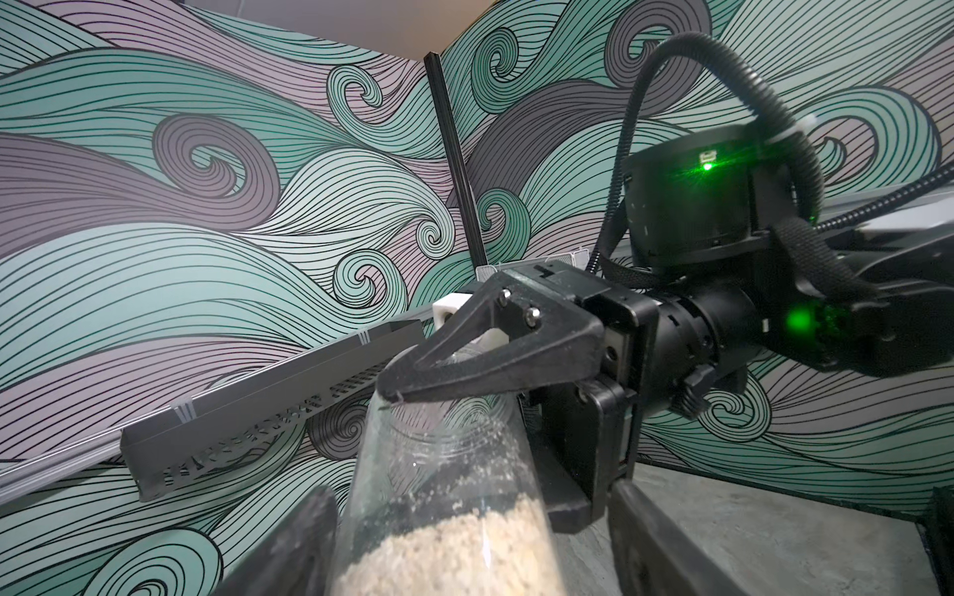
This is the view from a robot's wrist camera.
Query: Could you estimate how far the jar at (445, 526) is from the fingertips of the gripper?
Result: 14 mm away.
